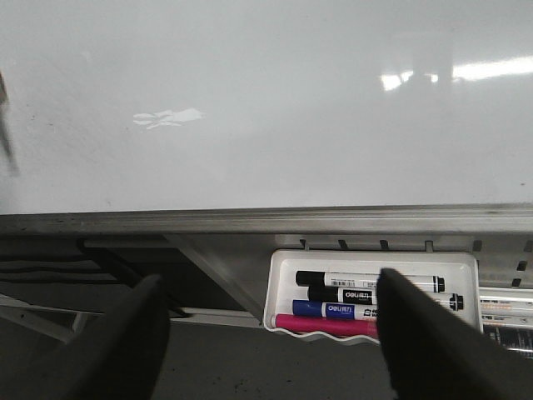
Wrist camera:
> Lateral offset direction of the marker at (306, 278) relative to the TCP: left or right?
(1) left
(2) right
2
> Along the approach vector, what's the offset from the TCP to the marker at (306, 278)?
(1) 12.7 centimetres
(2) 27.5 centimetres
2
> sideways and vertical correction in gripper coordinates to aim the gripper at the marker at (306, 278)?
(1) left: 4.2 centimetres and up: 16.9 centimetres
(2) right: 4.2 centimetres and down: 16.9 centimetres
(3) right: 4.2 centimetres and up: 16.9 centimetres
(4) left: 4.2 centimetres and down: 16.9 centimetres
2
